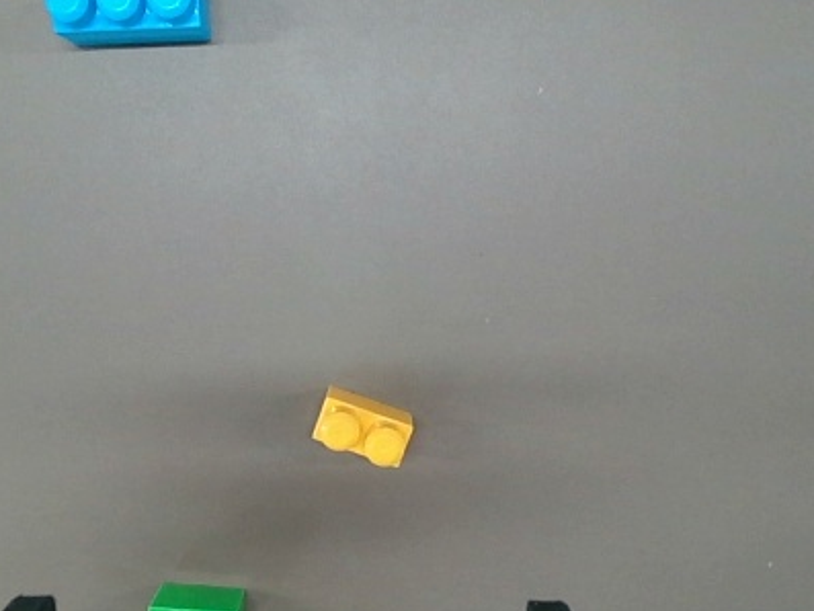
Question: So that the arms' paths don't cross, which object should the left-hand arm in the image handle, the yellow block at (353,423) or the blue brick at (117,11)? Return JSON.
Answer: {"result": "the blue brick"}

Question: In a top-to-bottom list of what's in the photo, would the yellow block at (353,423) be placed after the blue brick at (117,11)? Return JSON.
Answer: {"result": "yes"}

